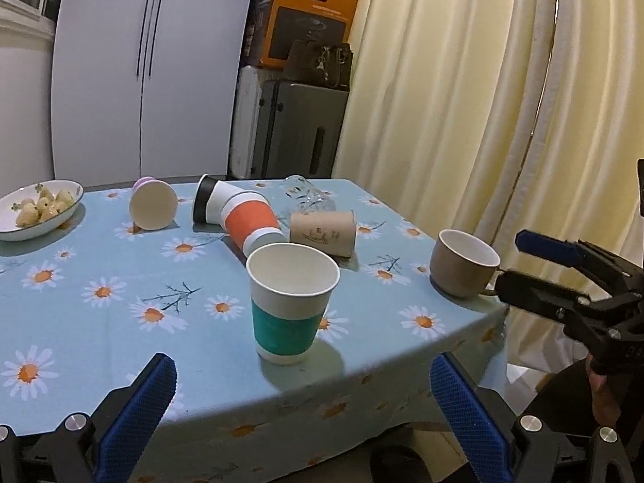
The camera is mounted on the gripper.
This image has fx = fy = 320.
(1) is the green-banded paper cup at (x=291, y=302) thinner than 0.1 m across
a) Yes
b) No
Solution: a
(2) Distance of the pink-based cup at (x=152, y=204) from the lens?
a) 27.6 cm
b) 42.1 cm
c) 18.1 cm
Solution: b
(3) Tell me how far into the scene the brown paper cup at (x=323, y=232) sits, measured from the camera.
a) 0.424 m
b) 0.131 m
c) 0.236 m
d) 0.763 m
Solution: a
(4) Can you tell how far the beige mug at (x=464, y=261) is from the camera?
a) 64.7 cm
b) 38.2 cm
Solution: b
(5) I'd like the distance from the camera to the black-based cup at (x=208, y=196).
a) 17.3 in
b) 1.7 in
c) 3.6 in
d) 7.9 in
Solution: a
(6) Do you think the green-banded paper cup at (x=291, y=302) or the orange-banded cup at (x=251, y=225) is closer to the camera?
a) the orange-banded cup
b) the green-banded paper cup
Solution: b
